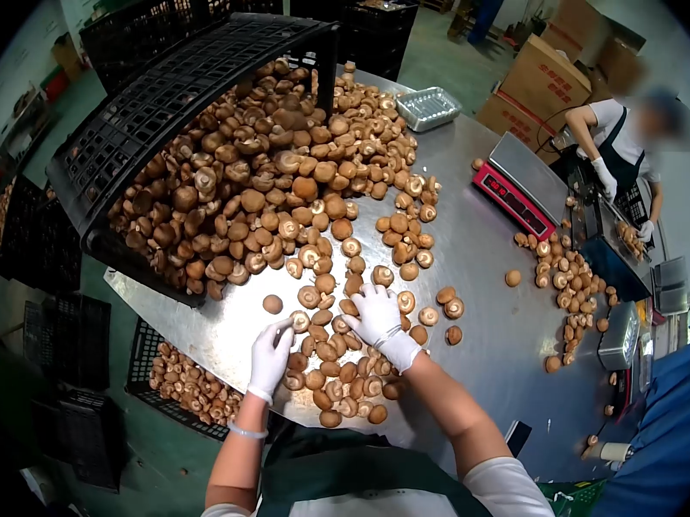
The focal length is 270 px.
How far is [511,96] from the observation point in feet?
4.667

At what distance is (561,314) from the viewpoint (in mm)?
611

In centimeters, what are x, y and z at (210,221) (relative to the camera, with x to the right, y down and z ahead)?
(-27.2, -7.5, 48.5)

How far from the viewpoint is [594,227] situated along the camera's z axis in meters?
0.600

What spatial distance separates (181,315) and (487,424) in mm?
637

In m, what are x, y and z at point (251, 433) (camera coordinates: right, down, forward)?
(-0.153, 0.280, 0.340)

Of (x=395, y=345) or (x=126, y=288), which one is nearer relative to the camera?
(x=395, y=345)

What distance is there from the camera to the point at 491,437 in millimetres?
271

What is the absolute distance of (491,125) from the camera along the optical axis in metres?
1.756

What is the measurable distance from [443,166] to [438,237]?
0.252 m

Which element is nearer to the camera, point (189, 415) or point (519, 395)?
point (519, 395)

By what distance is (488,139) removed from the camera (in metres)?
0.850

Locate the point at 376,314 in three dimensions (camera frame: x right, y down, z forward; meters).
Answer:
(0.056, 0.099, 0.464)

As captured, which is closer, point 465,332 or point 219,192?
point 219,192

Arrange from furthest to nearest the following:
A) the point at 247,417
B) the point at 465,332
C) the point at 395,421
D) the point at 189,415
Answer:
the point at 189,415
the point at 465,332
the point at 395,421
the point at 247,417

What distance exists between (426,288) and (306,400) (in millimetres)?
361

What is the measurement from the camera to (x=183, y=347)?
0.487 meters

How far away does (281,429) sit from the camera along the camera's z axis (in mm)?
817

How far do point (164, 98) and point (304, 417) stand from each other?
627mm

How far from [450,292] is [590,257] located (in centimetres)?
68.9

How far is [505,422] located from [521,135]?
217.7 centimetres

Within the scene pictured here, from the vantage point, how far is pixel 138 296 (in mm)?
515

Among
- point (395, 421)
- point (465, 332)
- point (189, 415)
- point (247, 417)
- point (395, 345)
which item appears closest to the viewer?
point (247, 417)
